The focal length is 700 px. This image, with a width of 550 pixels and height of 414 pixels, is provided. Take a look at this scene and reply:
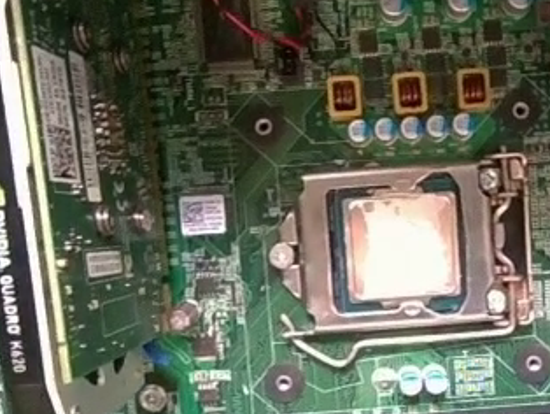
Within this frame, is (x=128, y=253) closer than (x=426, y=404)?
Yes

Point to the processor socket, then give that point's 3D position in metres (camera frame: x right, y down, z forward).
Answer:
(403, 246), at (0.037, 0.011, 0.196)

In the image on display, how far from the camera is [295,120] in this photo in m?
0.206

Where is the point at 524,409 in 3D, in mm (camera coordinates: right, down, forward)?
(74, 60, 193)

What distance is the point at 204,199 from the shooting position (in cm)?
20.9

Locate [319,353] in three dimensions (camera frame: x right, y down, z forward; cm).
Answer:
(1.3, 4.3, 20.0)

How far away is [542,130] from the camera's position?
0.198 meters

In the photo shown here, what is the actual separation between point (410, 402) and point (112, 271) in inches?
3.74

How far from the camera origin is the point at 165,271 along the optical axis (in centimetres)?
20.4

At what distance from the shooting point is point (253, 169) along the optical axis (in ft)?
0.680

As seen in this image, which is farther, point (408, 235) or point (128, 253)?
point (408, 235)

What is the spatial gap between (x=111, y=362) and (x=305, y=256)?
0.062m

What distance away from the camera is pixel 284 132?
0.678 feet

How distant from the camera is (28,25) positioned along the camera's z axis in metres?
0.142

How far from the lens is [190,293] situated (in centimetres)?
20.8

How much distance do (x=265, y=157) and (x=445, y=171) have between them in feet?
0.172

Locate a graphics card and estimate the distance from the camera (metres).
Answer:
(46, 209), 0.139 metres

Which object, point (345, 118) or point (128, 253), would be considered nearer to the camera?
point (128, 253)

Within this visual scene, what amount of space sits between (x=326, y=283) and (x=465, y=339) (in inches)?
1.76
